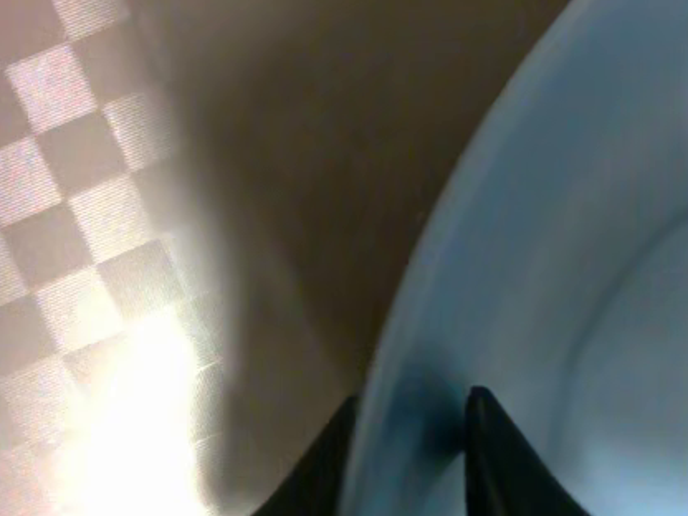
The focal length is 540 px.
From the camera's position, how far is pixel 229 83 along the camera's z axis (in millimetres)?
101

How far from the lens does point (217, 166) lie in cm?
10.2

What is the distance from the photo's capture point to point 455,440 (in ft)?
0.320

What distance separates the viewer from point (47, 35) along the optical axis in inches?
3.93

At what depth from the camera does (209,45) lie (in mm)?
100

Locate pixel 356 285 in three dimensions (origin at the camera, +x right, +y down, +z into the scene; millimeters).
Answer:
(3, 5, 103)

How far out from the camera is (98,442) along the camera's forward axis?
0.106 metres

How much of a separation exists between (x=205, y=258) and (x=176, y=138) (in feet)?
0.075

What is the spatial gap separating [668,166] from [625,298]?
2.7cm

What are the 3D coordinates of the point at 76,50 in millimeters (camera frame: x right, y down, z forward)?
(-47, -37, 100)

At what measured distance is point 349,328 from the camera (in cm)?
10.3

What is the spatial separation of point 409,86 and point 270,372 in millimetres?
60

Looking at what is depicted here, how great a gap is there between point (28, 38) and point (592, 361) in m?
0.121

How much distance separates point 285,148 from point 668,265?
0.079 meters

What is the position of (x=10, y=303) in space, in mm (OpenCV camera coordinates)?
(-60, 8, 104)

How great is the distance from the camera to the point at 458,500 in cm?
10.1

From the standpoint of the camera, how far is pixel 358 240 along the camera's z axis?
0.336 ft
